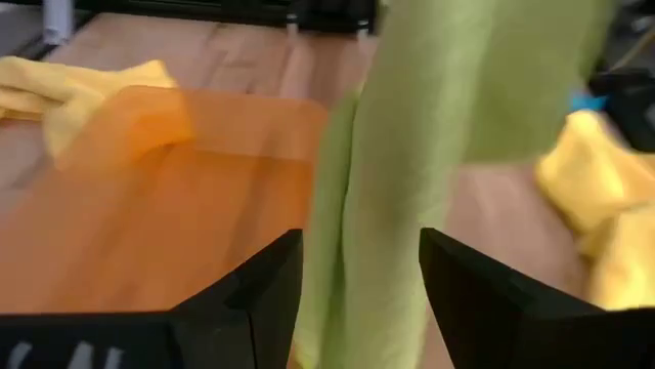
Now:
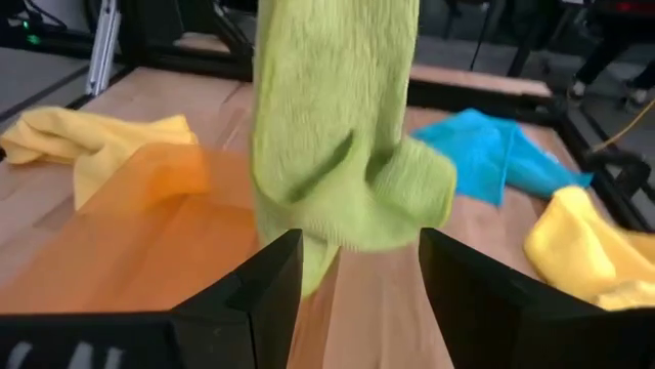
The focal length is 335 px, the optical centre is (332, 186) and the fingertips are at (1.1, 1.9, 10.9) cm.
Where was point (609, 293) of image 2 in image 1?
[626, 212]
